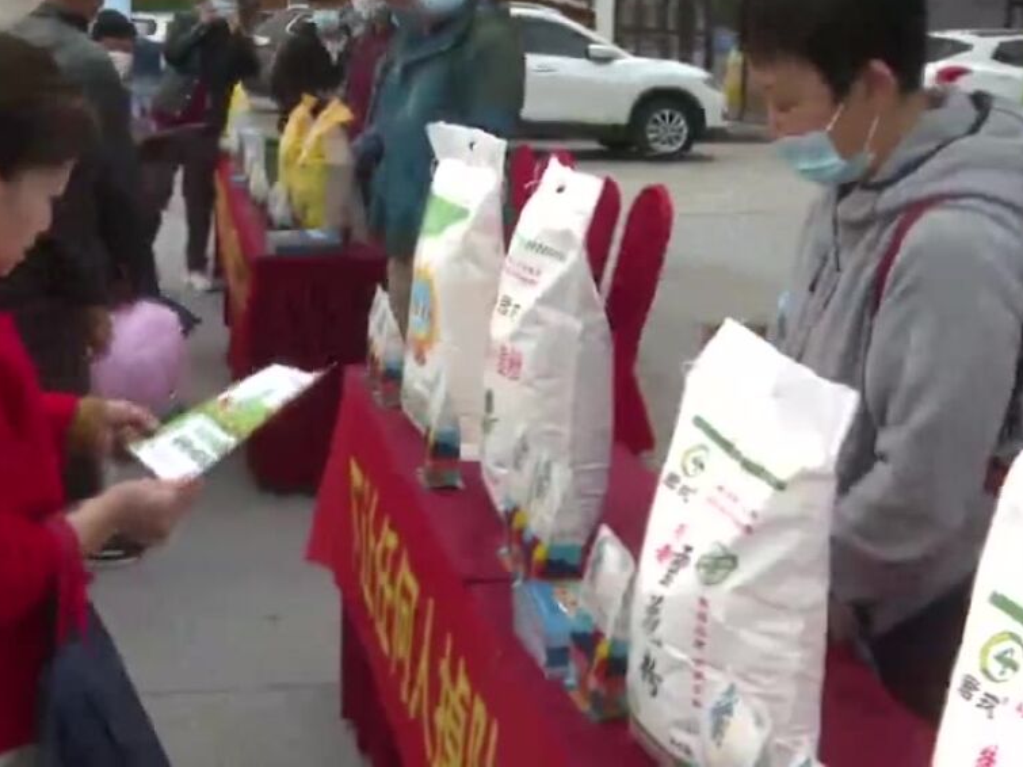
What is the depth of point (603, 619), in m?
1.52
